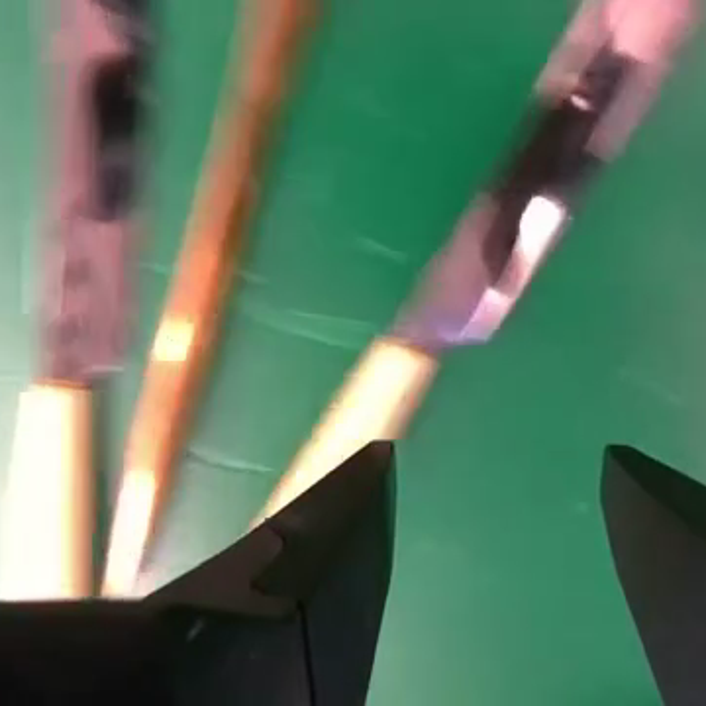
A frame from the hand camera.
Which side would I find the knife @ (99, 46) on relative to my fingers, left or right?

left

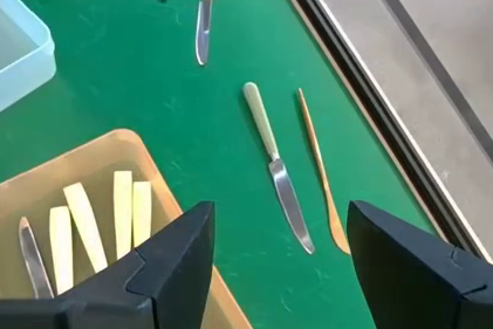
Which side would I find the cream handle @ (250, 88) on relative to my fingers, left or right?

left

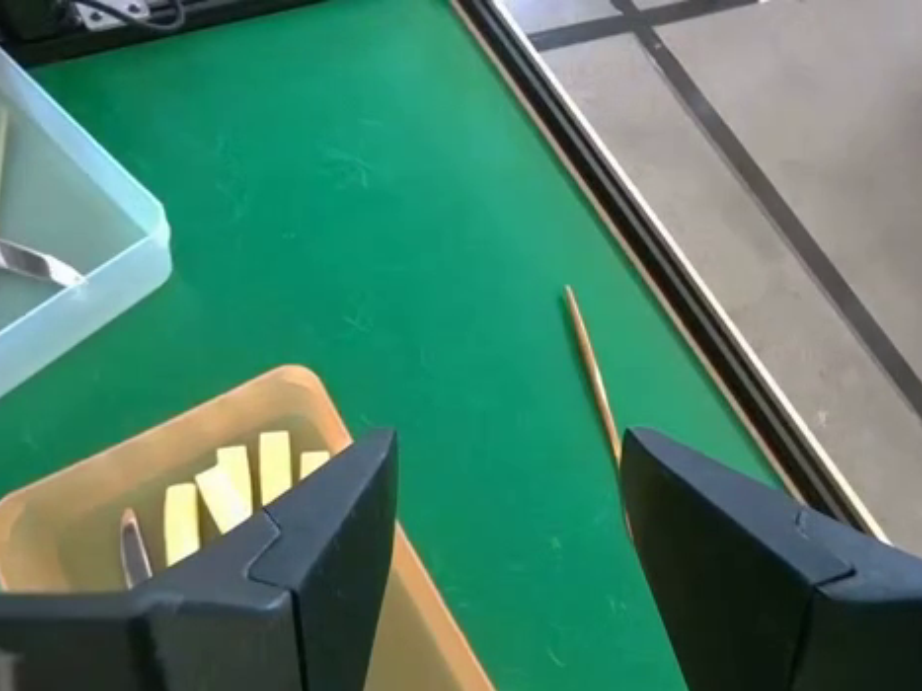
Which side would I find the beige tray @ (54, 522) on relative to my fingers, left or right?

left

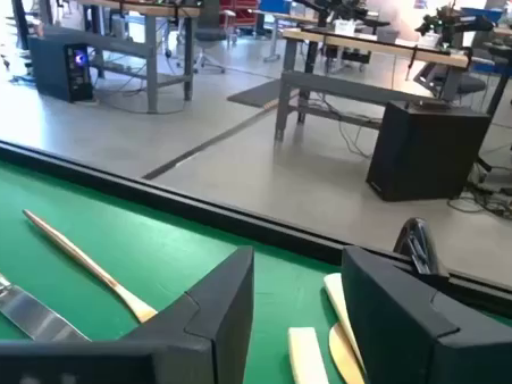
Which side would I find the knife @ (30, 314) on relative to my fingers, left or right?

left

